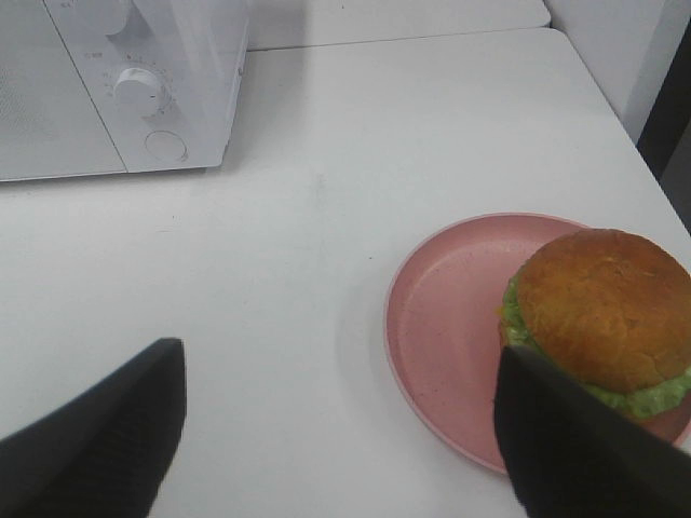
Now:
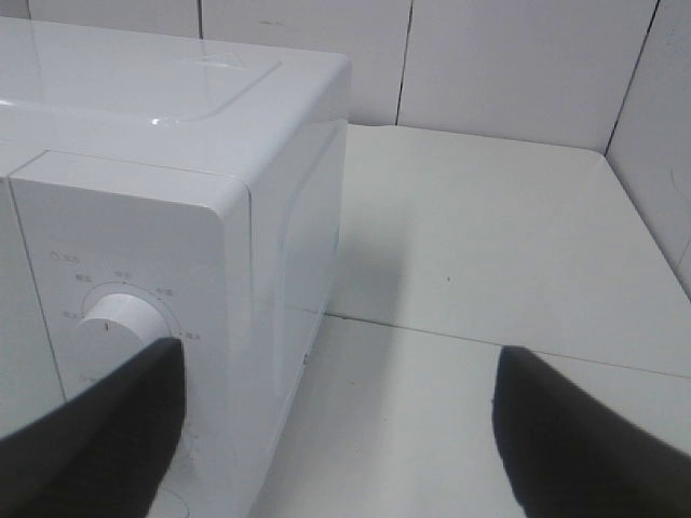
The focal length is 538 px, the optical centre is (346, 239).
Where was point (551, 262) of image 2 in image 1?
out of view
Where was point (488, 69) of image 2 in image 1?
out of view
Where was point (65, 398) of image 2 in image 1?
[81, 77]
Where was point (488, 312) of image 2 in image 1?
[375, 22]
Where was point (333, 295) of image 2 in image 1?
[253, 37]
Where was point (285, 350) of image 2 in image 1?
[219, 46]
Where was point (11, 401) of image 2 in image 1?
[47, 92]
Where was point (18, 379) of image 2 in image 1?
[47, 70]
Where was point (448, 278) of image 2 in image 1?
[343, 7]
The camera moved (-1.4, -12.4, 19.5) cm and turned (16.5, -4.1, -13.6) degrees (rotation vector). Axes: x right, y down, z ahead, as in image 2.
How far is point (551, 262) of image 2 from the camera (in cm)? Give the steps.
Same point in image 1: out of view, so can't triangulate
Depth ≈ 62.8 cm
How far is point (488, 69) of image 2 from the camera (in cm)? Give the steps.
Same point in image 1: out of view, so can't triangulate
Depth ≈ 84.8 cm
